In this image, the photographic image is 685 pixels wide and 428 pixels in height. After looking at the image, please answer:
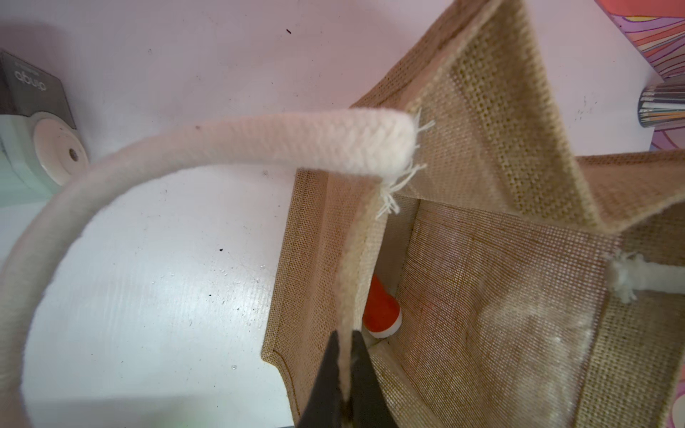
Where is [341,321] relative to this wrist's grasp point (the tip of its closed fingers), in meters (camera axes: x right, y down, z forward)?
(0.000, -0.017, -0.019)

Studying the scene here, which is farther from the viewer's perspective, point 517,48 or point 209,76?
point 209,76

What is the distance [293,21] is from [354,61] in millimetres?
72

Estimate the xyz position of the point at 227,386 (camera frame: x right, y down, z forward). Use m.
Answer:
(-0.123, 0.177, 0.255)

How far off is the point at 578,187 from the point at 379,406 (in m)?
0.086

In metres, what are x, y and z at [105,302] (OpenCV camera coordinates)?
(-0.208, 0.076, 0.209)

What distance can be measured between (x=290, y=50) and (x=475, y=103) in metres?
0.224

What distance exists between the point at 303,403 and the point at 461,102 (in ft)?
0.556

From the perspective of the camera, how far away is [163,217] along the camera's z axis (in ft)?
0.715

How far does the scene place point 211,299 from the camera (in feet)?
0.788

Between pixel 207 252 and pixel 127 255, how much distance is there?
6.2 cm

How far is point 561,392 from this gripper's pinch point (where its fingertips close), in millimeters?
152

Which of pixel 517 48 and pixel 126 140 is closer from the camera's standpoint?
pixel 517 48

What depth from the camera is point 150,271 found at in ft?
0.719

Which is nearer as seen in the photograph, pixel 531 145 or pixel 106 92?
pixel 531 145

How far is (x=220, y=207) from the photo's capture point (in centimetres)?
23.4

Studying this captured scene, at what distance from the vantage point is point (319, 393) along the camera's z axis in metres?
0.064

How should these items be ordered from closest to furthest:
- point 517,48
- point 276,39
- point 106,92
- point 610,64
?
point 517,48, point 106,92, point 276,39, point 610,64

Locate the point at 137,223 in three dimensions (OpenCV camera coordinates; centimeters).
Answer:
(-18.2, 1.2, 21.1)

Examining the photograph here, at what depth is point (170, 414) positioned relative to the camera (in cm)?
23.8

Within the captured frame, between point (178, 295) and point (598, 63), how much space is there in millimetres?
735

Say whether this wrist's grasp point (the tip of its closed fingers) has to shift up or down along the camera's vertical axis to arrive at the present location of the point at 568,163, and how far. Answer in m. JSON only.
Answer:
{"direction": "up", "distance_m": 0.064}

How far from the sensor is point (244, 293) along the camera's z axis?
0.251 meters

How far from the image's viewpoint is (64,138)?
0.164 metres

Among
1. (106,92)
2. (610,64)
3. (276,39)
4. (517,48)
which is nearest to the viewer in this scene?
(517,48)

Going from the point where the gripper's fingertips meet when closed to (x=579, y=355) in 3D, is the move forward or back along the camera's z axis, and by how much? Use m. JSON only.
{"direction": "forward", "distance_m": 0.049}

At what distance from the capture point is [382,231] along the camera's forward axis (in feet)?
0.256
